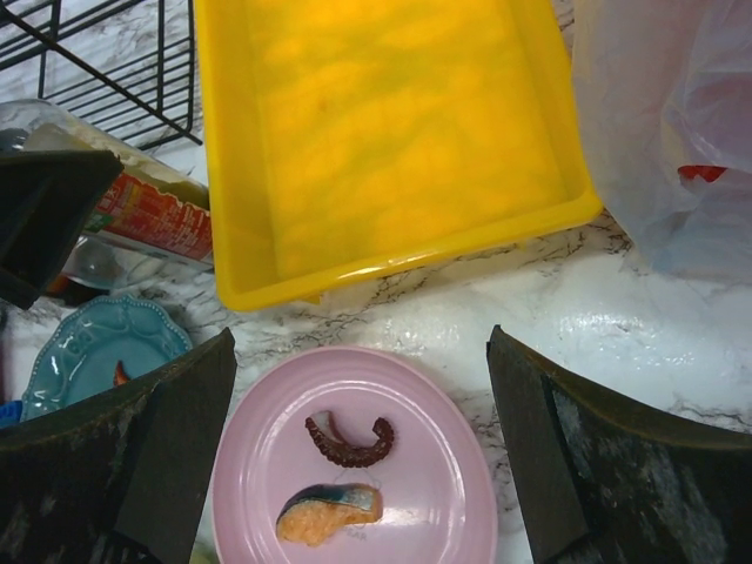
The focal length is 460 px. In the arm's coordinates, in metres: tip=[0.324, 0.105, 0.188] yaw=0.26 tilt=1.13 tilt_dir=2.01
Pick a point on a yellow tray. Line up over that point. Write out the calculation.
Yellow tray: pixel (390, 135)
Going straight down, the gripper lands at: (462, 369)
Error right in the image ~ -0.045 m
Error up in the image ~ 0.178 m
Image right, in the arm's axes = (cos(yaw), sin(yaw)) = (cos(0.26), sin(0.26)) = (0.966, 0.257)
Image up, in the arm's axes = (-sin(yaw), cos(yaw)) = (-0.257, 0.966)
Move = error right * image right + error up * image up = -0.045 * (0.966, 0.257) + 0.178 * (-0.257, 0.966) = (-0.089, 0.160) m
Target = tip + move = (0.324, 0.105) + (-0.089, 0.160) = (0.235, 0.265) m
Distance to move = sqrt((-0.089)**2 + 0.160**2) = 0.183 m
Already lined up (within 0.02 m)? 0.183 >= 0.02, so no
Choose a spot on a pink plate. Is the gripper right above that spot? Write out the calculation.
Pink plate: pixel (431, 481)
Going straight down, the gripper lands at: (462, 369)
Error right in the image ~ -0.023 m
Error up in the image ~ -0.070 m
Image right, in the arm's axes = (cos(yaw), sin(yaw)) = (cos(0.26), sin(0.26)) = (0.966, 0.257)
Image up, in the arm's axes = (-sin(yaw), cos(yaw)) = (-0.257, 0.966)
Move = error right * image right + error up * image up = -0.023 * (0.966, 0.257) + (-0.070) * (-0.257, 0.966) = (-0.004, -0.074) m
Target = tip + move = (0.324, 0.105) + (-0.004, -0.074) = (0.320, 0.031) m
Distance to move = sqrt((-0.004)**2 + (-0.074)**2) = 0.074 m
Lined up (within 0.02 m)? 0.074 >= 0.02, so no
